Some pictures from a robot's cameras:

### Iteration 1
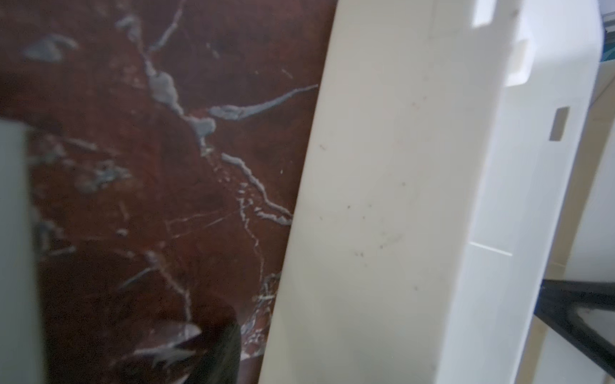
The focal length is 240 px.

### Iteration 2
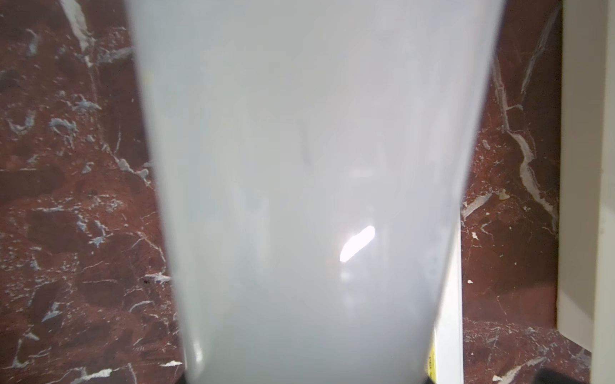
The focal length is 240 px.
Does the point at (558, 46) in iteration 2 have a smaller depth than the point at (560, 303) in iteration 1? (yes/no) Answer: No.
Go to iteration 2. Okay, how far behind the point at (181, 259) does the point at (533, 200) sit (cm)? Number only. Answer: 4.9
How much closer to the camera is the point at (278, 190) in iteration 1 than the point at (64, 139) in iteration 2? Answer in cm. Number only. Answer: 6.6
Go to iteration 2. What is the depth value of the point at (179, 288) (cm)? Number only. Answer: 18.2
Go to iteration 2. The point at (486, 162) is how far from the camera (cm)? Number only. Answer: 21.9
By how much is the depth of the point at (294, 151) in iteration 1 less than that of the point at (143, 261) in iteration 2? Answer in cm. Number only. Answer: 7.8
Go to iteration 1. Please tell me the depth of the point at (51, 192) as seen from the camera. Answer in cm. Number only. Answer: 6.0
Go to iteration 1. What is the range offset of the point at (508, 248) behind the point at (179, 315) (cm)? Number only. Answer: 2.6
